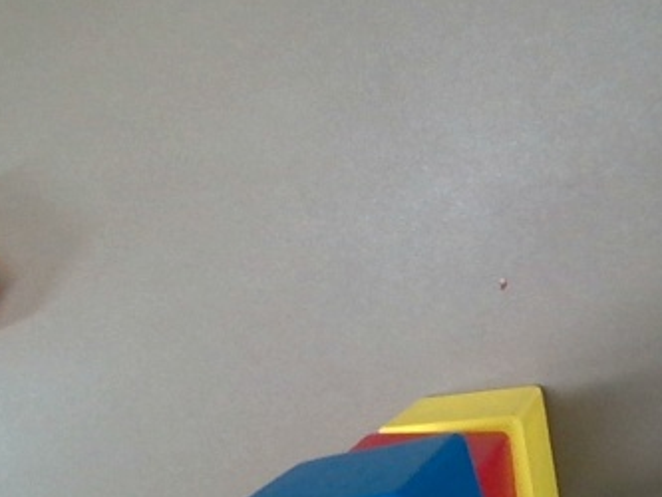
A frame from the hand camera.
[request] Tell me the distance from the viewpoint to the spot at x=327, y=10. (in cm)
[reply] 31.6
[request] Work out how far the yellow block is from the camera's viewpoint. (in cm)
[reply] 24.0
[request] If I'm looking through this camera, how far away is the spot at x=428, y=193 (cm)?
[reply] 30.1
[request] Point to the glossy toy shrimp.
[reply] can't see any glossy toy shrimp
